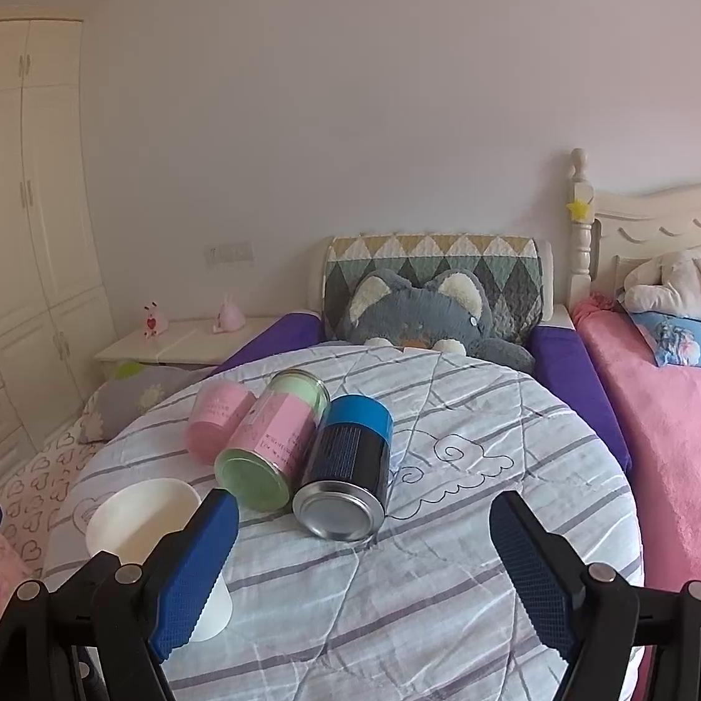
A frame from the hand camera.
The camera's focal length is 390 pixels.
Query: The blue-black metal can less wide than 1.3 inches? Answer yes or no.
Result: No
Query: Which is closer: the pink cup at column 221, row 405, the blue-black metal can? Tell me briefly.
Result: Closer: the blue-black metal can
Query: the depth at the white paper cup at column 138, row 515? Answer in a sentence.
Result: It's roughly 8.1 inches from the lens.
